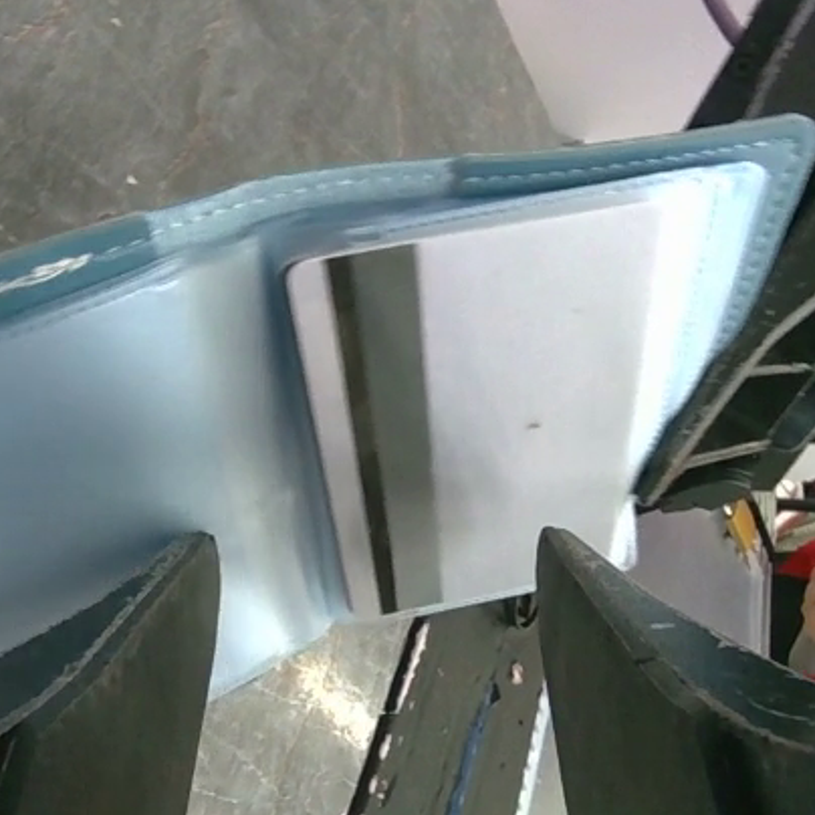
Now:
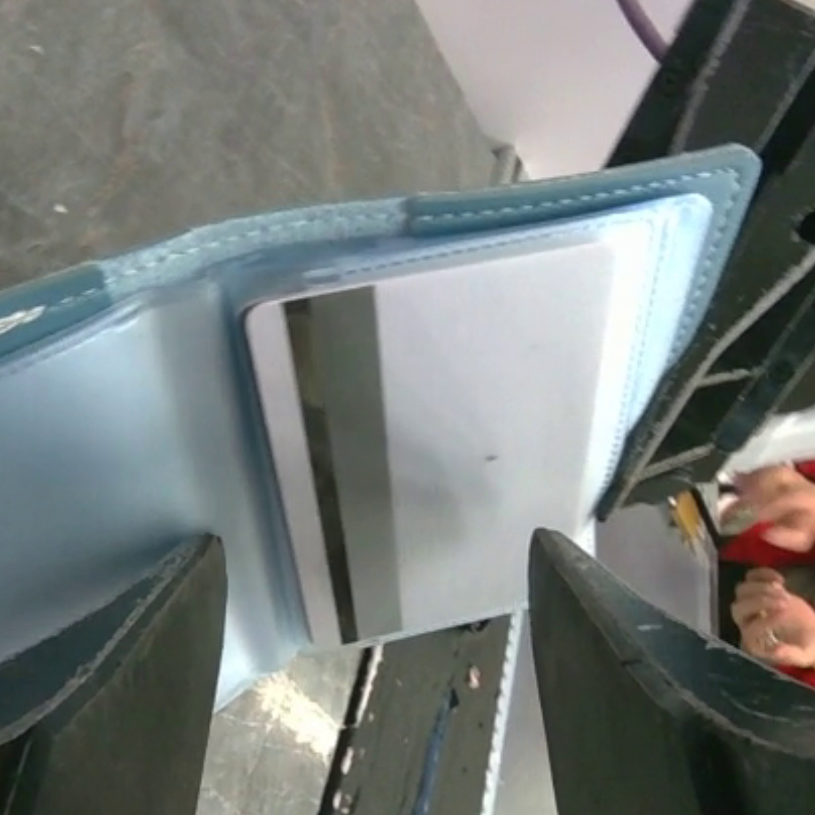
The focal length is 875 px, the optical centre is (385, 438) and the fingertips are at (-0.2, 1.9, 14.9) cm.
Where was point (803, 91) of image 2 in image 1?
out of view
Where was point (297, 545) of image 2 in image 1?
[337, 510]
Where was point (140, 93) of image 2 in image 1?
[214, 71]
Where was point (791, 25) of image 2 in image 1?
out of view
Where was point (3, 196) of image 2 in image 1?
[76, 165]
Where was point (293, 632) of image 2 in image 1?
[331, 601]
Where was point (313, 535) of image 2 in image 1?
[353, 501]
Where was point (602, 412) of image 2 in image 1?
[646, 385]
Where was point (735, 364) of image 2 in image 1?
[795, 356]
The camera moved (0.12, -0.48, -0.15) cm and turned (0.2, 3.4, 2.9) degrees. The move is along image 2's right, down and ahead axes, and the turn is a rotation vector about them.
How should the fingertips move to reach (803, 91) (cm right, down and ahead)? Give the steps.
In image 1: out of view, so can't triangulate
Estimated depth: about 19.5 cm
Right of the camera = (x - centre x) * depth / focal length = (803 - 385) * 19.5 / 875 = 9.3 cm
Down from the camera = (y - centre y) * depth / focal length = (91 - 438) * 19.5 / 875 = -7.7 cm
Offset = (right, down, depth) - fingertips = (9.3, -7.7, 19.5) - (-0.2, 1.9, 14.9) = (9.5, -9.6, 4.6) cm
Between the fingers? no
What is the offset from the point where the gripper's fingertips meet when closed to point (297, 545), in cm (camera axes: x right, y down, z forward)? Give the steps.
In image 1: (337, 510)
Lens distortion: small
Without the rotation = (337, 510) rotated by (-0.2, -3.4, -2.9) degrees = (288, 517)
Disparity in y = 517 - 545 = -28 px
Pixels from centre = 517 - 438 = 79 px
Depth = (focal length * move down - pixels from centre * move ahead) / disparity = (875 * (-0.48) - 79 * (-0.15)) / (-28) = (-420 - (-11.85)) / (-28) = -408.15 / (-28) = 14.6 cm
Right of the camera = (x - centre x) * depth / focal length = (297 - 385) * 14.6 / 875 = -1.5 cm
Down from the camera = (y - centre y) * depth / focal length = (545 - 438) * 14.6 / 875 = 1.8 cm
Offset = (right, down, depth) - fingertips = (-1.5, 1.8, 14.6) - (-0.2, 1.9, 14.9) = (-1.3, -0.1, -0.3) cm
Between the fingers? yes
